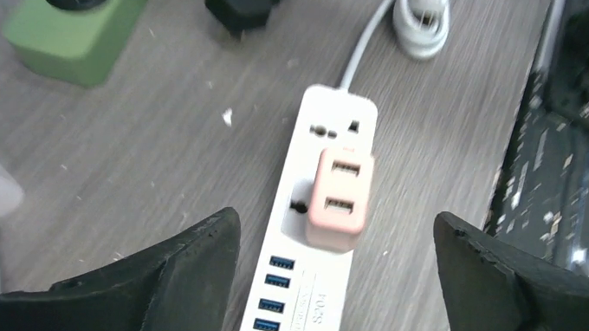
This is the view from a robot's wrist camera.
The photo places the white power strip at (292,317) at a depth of 19 centimetres.
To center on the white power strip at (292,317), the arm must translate left.
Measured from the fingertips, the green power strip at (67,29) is 19 centimetres away.
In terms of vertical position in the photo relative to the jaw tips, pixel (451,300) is further down.
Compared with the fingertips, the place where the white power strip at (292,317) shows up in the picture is lower.
